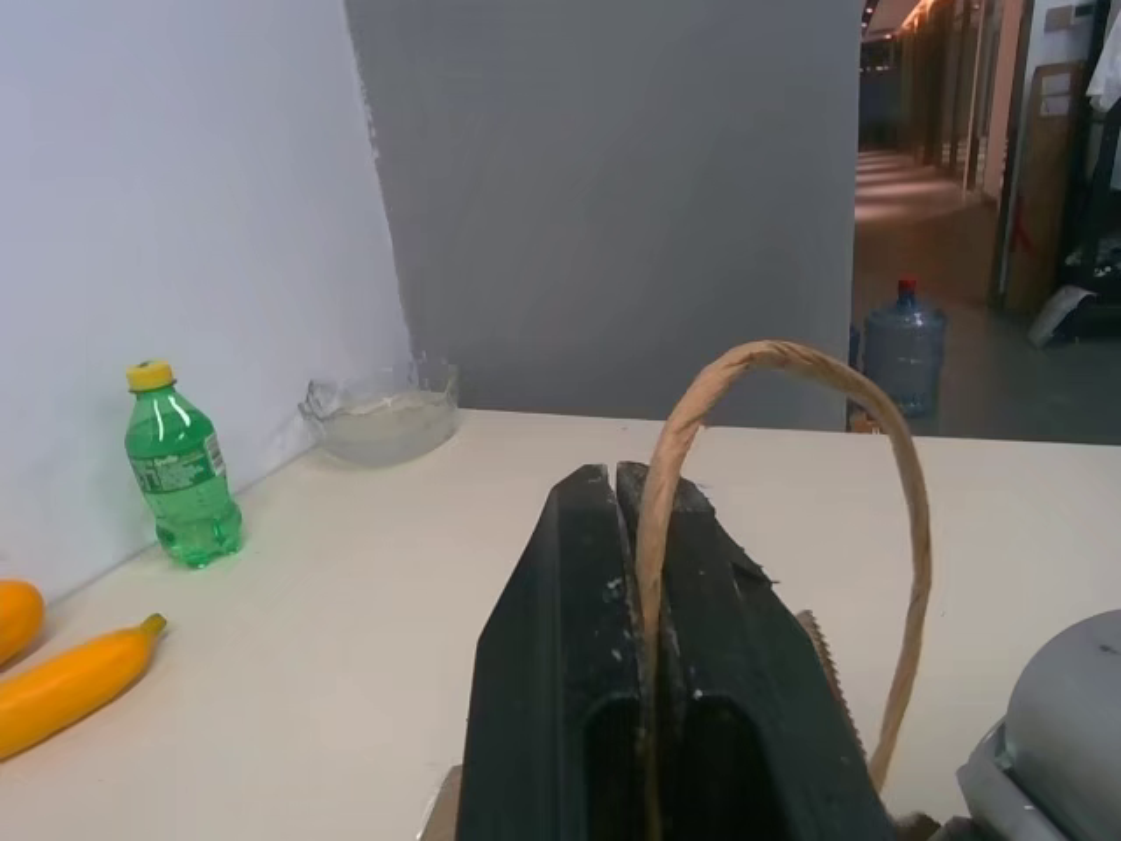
Query: How far into the scene is the bottle located at (172,451), counting from the camera, in meters?
Result: 0.500
Query: How much length does the bottle located at (172,451) have, in meters?
Result: 0.162
